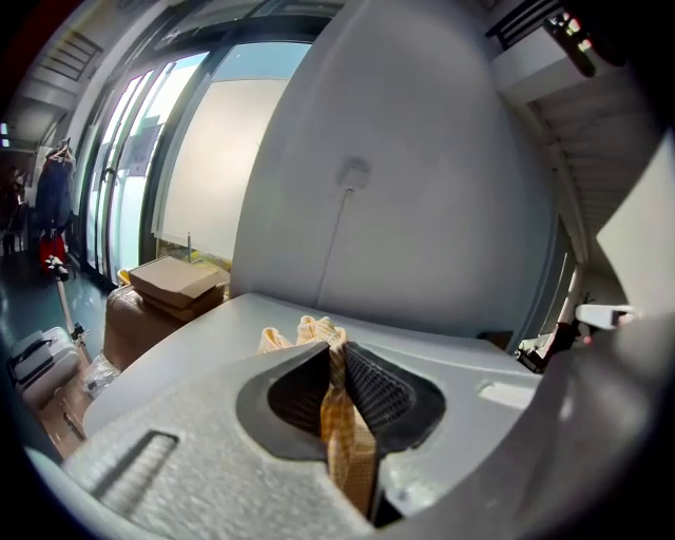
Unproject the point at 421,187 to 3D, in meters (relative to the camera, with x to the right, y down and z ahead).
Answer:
(0.339, -0.322, 0.559)

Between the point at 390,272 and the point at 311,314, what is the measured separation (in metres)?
0.345

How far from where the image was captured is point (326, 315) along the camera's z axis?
559 mm

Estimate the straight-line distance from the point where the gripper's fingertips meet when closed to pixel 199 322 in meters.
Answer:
0.418

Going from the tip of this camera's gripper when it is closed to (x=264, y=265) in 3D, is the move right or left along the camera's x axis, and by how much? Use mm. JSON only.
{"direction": "left", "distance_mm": 280}

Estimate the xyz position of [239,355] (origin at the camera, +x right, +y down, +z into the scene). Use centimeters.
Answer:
(-20.6, 18.9, 28.0)

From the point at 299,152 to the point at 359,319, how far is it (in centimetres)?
68.8

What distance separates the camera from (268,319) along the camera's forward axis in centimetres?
44.0

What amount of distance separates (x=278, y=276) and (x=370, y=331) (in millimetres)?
389

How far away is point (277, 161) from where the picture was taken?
19.02 inches

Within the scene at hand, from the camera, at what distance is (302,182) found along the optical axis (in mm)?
519

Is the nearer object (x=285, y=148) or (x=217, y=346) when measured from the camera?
(x=217, y=346)

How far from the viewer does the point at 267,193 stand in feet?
1.651

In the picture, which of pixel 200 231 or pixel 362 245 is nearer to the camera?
pixel 362 245

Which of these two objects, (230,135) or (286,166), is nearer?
(286,166)

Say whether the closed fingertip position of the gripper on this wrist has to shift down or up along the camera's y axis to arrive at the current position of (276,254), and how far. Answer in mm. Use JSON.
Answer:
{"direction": "up", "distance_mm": 98}

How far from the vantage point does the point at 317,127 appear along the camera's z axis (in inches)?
18.67

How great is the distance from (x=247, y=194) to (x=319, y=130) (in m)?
0.353

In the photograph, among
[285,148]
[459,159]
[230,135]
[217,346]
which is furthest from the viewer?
[230,135]

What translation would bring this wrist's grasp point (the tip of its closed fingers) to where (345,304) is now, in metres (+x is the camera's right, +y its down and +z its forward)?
(0.024, 0.096, 0.513)

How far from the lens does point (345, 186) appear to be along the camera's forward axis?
537mm

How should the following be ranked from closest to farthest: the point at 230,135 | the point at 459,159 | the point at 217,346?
1. the point at 217,346
2. the point at 459,159
3. the point at 230,135

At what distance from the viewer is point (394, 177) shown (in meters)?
0.543

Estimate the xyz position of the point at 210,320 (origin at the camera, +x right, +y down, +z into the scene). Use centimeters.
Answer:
(-33.2, 14.0, 34.0)

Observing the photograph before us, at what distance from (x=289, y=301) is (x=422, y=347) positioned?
520 millimetres

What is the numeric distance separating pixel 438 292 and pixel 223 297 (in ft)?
2.991

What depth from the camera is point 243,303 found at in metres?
0.472
